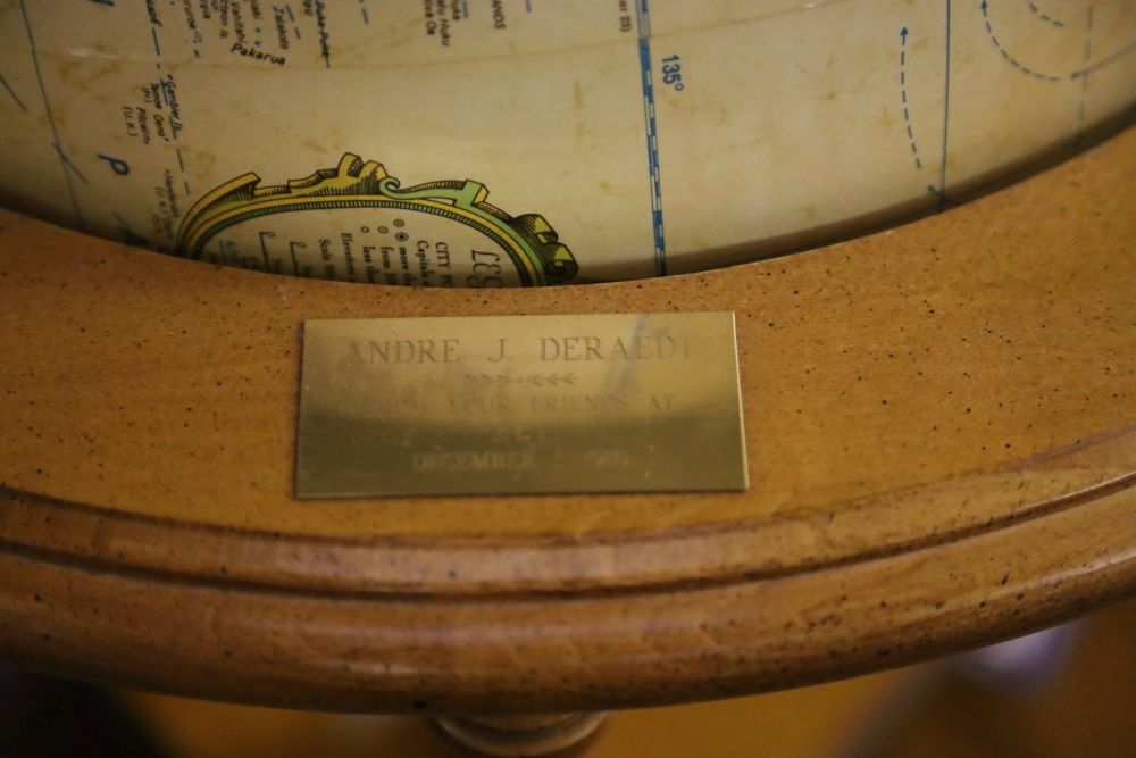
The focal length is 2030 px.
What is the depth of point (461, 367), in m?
0.354
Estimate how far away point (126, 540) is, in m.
0.339
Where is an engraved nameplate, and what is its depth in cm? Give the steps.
Pixel: (520, 405)
Endpoints: (302, 408), (738, 401)
Apparent size = sqrt((738 - 302)**2 + (408 - 401)**2) = 436 px
Physical size ~ 7.5 cm
Distance = focal length * physical size / apparent size = 2030 * 7.5 / 436 = 34.9 cm
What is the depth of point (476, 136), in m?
0.357
